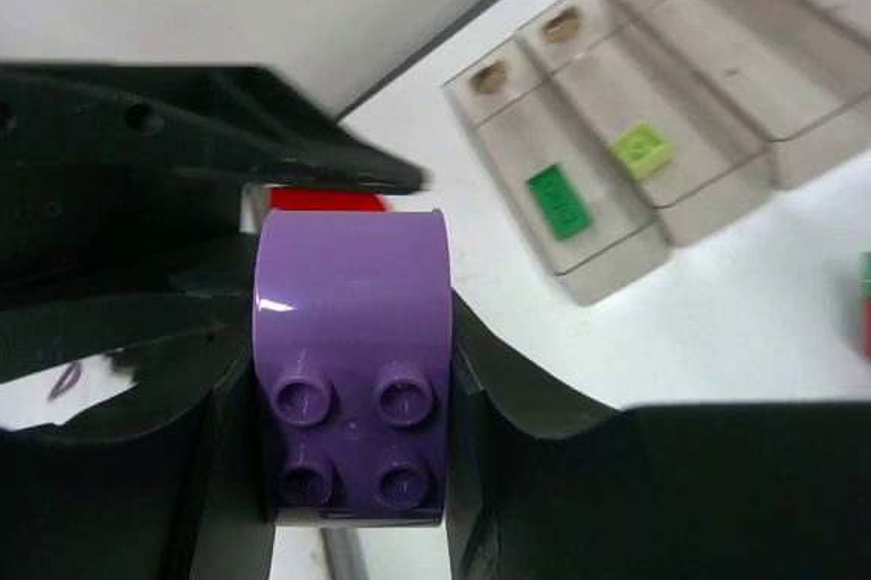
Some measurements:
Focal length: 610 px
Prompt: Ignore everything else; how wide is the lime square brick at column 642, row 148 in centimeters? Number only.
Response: 3.4

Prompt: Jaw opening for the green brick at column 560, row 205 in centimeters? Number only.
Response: 3.1

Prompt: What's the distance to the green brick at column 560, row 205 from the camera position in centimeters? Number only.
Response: 48.0

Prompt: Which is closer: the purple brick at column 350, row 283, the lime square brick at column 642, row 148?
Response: purple brick

